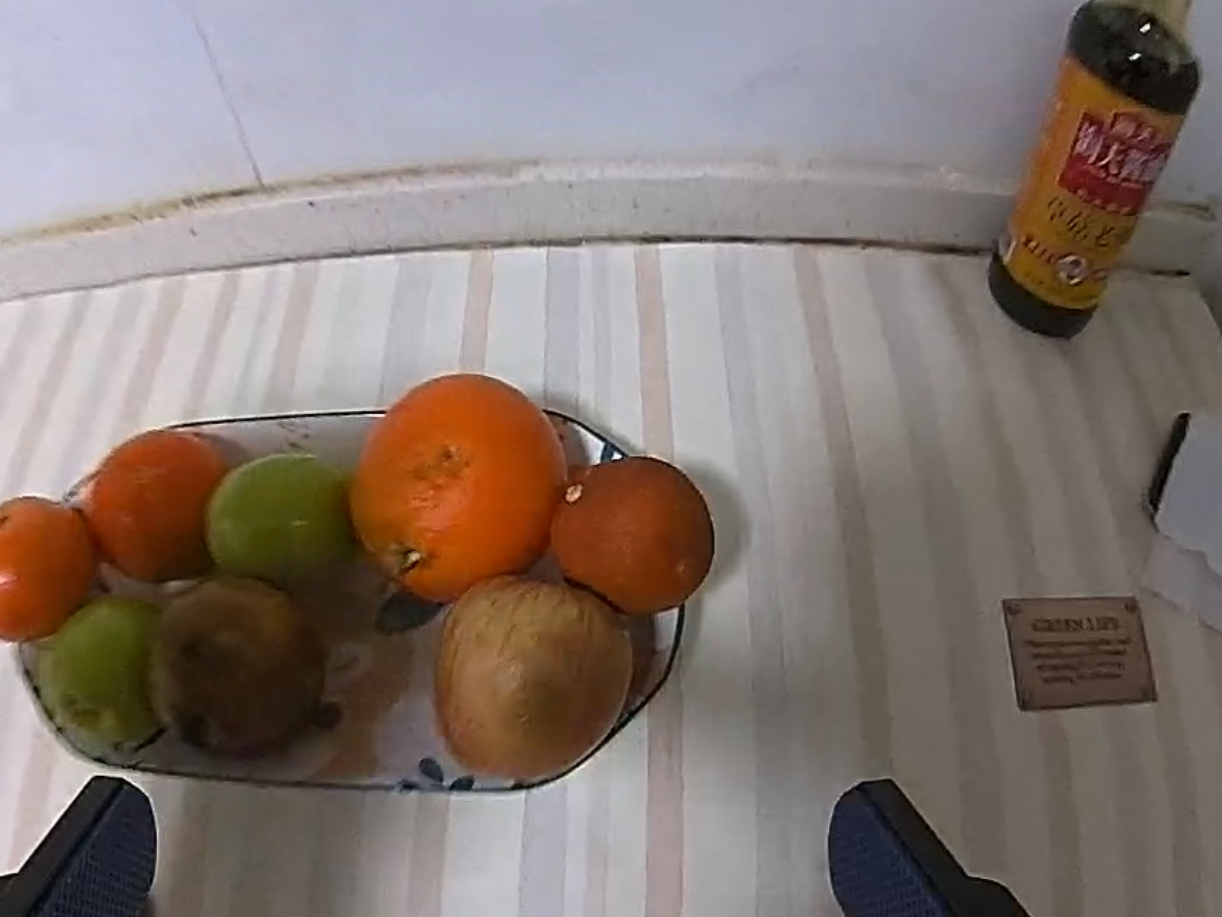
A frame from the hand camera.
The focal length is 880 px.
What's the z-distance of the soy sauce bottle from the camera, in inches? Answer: The camera sees the soy sauce bottle at a depth of 11.0 in.
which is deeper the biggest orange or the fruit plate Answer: Given the biggest orange and the fruit plate, the farther one from the lens is the fruit plate.
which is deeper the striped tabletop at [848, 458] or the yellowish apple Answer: Checking the striped tabletop against the yellowish apple, the farther from the camera turns out to be the striped tabletop.
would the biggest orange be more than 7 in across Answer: No.
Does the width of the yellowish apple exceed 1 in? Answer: Yes.
